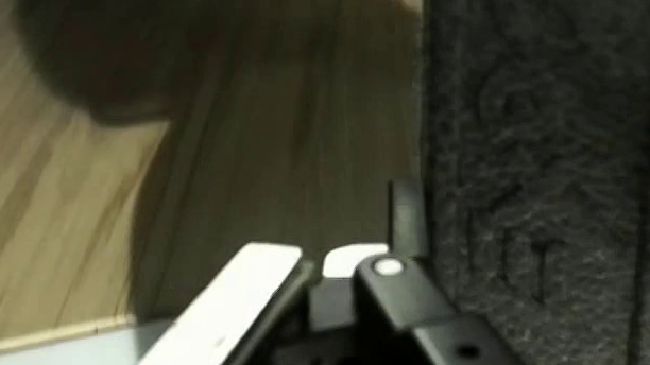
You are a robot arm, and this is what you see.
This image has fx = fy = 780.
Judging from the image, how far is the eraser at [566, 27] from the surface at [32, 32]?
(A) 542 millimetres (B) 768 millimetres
(B) 768 millimetres

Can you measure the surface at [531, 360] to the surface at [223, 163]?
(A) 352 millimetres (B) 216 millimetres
(A) 352 millimetres

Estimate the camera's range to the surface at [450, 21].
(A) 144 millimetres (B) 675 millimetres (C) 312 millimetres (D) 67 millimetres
(A) 144 millimetres

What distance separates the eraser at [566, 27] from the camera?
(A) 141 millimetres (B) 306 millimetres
(A) 141 millimetres

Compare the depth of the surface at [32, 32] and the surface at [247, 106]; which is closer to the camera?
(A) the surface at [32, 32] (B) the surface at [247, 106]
(B) the surface at [247, 106]

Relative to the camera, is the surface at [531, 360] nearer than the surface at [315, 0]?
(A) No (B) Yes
(B) Yes

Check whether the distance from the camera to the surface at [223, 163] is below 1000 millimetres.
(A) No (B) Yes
(B) Yes

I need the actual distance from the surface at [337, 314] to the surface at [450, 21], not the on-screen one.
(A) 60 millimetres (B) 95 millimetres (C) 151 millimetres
(A) 60 millimetres

